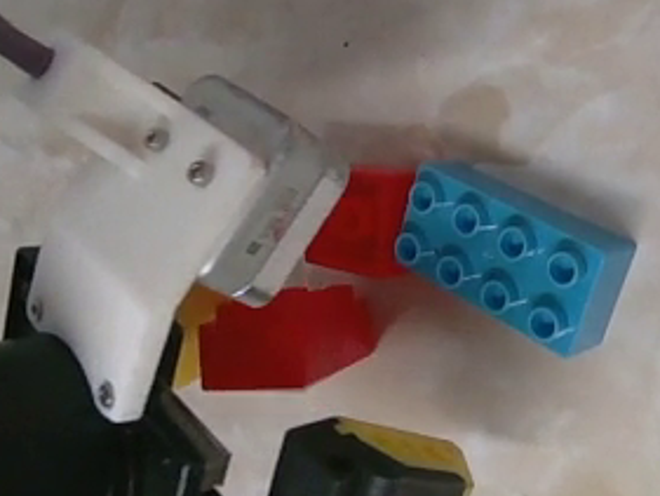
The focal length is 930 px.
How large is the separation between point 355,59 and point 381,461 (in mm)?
145

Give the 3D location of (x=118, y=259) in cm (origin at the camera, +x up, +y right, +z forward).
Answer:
(-0.2, -4.6, 20.5)

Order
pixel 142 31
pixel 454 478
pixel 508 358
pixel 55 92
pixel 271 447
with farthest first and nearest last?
pixel 142 31, pixel 271 447, pixel 508 358, pixel 454 478, pixel 55 92

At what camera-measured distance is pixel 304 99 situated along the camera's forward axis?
1.065 ft

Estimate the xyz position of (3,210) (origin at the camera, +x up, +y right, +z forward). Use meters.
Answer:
(0.019, -0.165, 0.475)

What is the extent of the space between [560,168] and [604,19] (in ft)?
0.14

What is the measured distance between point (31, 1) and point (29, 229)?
0.359 ft

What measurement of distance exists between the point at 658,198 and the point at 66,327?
0.15 m

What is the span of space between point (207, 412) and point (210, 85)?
0.20 meters

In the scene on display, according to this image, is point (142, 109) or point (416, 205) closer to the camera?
point (142, 109)

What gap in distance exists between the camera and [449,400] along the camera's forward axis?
11.63 inches

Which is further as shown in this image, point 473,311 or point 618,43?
point 473,311

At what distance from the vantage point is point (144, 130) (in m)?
0.20

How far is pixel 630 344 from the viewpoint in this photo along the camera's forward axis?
25.1 centimetres

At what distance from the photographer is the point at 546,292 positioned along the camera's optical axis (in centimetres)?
24.5

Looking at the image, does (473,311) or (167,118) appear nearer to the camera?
(167,118)

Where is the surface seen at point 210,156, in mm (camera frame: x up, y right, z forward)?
(20, -25, 199)

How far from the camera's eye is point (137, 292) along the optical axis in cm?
20.1

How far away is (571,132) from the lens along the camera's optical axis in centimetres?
25.5

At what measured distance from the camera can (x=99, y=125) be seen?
0.658 feet

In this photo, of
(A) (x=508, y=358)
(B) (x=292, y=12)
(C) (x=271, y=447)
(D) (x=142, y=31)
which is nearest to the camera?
(A) (x=508, y=358)

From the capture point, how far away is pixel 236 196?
19.7cm

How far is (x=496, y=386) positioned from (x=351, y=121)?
0.328ft
